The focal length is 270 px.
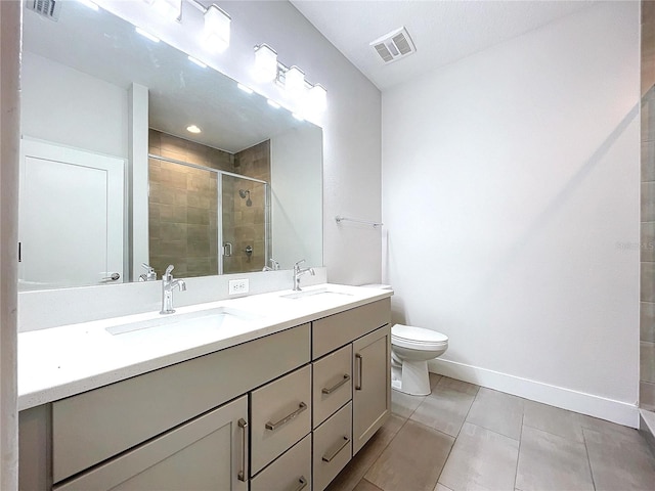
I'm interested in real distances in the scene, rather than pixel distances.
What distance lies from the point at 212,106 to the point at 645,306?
2.68 m

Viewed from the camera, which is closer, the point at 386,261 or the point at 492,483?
the point at 492,483

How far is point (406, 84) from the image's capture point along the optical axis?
2518mm

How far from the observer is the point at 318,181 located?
1.96 m

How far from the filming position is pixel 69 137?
96 cm

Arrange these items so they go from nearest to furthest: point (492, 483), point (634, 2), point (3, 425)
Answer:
point (3, 425)
point (492, 483)
point (634, 2)

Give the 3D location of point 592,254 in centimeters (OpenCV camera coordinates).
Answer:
(170, 6, 177)

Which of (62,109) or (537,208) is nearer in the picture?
(62,109)

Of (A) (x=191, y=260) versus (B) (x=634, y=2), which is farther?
(B) (x=634, y=2)

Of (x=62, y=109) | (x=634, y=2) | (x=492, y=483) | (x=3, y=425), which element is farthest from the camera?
(x=634, y=2)

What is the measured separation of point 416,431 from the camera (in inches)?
63.0

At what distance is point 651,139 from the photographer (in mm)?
1598

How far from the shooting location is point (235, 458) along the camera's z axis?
804mm

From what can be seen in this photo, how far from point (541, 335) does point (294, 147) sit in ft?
7.05

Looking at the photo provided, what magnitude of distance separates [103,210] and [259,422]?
941 mm

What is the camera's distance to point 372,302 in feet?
4.73

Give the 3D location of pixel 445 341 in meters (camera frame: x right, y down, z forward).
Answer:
(0.82, 0.66, 1.91)

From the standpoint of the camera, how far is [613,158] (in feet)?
5.61

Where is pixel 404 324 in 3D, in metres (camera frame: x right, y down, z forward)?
(0.71, 0.73, 2.52)

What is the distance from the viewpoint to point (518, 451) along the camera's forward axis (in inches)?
56.9

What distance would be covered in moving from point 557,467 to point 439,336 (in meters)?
0.84

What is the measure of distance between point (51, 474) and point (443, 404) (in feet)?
6.58

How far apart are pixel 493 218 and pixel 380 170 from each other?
3.51 ft
